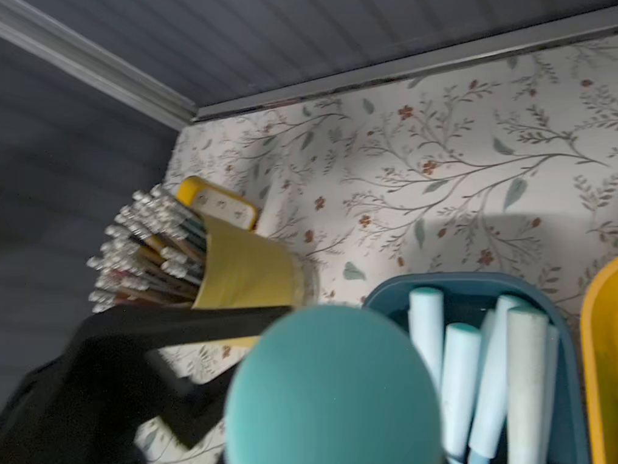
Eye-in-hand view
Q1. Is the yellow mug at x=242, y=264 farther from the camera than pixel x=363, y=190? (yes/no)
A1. no

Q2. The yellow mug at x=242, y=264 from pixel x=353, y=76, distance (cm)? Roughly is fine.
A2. roughly 31 cm

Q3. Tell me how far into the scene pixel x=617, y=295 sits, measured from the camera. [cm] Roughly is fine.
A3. roughly 26 cm

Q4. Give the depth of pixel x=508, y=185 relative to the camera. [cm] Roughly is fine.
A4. roughly 36 cm

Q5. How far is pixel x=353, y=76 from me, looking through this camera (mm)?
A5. roughly 547 mm

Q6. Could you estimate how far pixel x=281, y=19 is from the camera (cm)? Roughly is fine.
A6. roughly 51 cm

